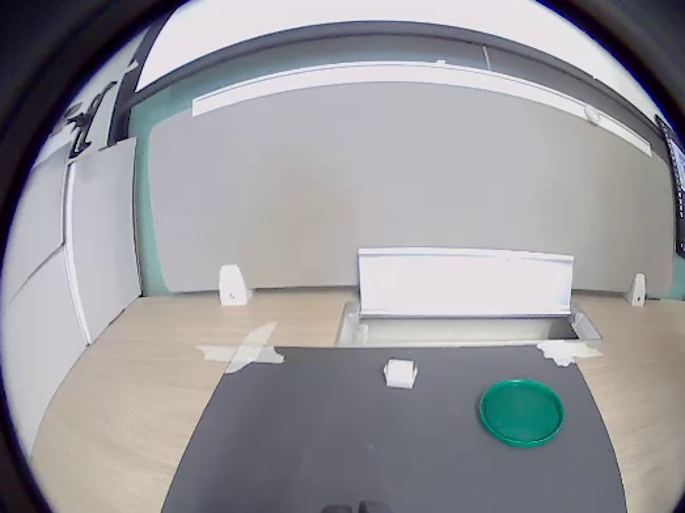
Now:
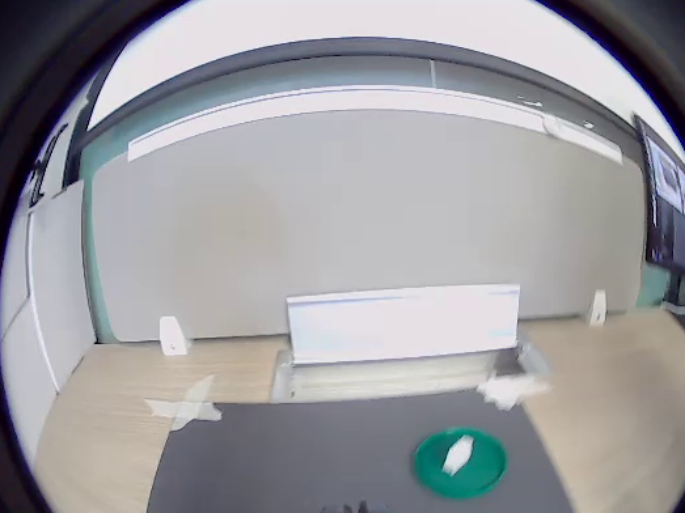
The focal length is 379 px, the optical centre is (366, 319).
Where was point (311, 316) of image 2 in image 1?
[383, 267]
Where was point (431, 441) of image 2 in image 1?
[496, 389]
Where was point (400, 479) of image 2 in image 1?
[464, 423]
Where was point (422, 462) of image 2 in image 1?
[487, 408]
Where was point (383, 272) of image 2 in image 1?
[451, 231]
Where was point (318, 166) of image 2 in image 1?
[392, 128]
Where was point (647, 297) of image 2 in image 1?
[678, 289]
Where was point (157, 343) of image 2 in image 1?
[215, 293]
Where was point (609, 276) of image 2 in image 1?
[646, 261]
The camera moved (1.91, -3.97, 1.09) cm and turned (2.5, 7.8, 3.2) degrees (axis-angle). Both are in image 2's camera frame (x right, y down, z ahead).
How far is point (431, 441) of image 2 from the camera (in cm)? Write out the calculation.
Match in image 1: (496, 389)
Lens distortion: too large to triangulate
Estimated depth ≈ 32.7 cm
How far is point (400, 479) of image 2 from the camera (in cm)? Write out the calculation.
Match in image 1: (464, 423)
Lens distortion: too large to triangulate
Estimated depth ≈ 29.1 cm
